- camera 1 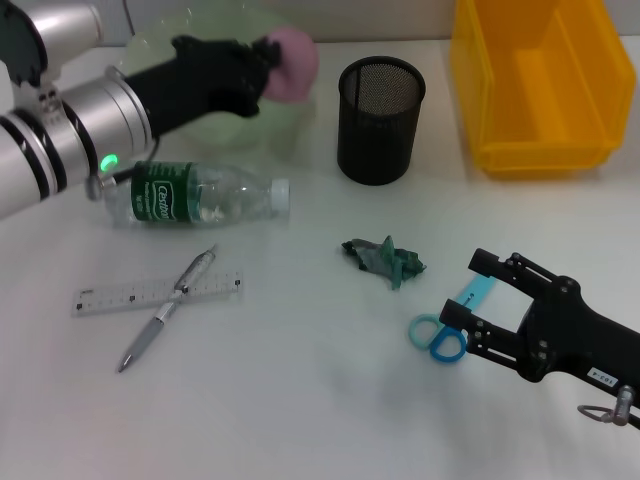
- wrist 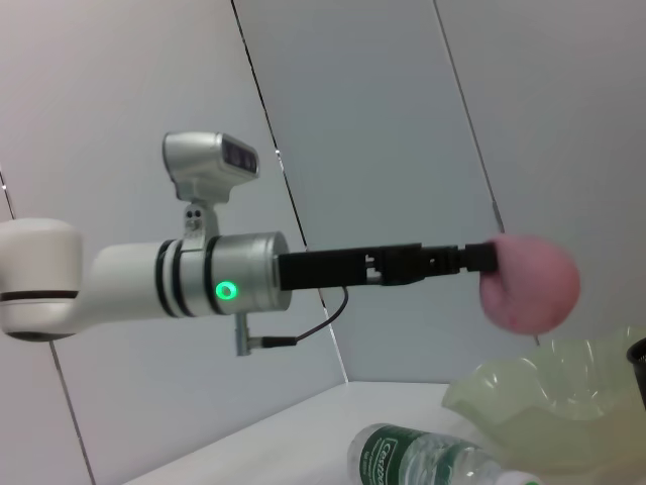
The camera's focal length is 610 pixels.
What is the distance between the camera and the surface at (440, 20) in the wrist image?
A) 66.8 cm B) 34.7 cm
A
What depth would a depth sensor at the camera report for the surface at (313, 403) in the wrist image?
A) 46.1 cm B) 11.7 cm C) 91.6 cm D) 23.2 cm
C
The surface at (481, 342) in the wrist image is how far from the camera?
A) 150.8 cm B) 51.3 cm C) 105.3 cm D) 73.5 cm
D
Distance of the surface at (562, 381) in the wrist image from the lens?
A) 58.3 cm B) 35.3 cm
A
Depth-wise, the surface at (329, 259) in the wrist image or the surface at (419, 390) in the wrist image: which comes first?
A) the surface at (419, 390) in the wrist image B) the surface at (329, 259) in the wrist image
B
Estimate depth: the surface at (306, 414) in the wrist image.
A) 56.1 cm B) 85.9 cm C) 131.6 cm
B
